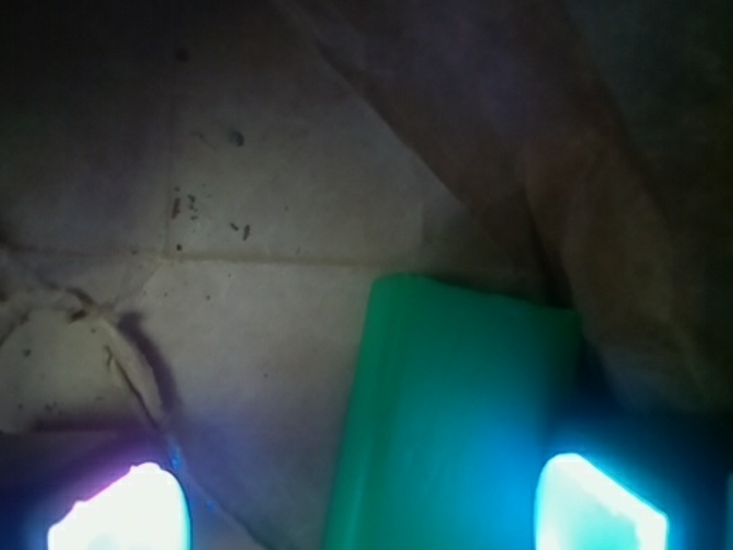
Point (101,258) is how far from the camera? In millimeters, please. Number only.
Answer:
73
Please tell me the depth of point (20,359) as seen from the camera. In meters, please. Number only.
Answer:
0.069
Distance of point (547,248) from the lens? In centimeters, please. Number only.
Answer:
8.6
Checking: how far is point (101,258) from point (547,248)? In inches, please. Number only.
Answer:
3.0
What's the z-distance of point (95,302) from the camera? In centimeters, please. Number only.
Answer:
7.3
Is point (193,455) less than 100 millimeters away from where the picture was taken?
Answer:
Yes
